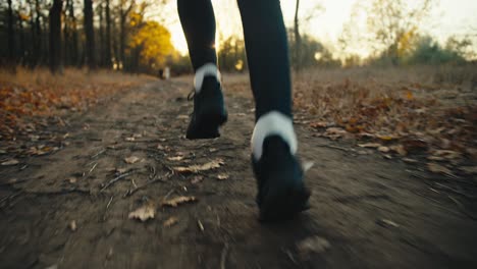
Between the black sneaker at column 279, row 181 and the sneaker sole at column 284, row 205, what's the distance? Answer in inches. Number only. 1.7
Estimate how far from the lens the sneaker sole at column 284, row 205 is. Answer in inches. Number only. 20.4
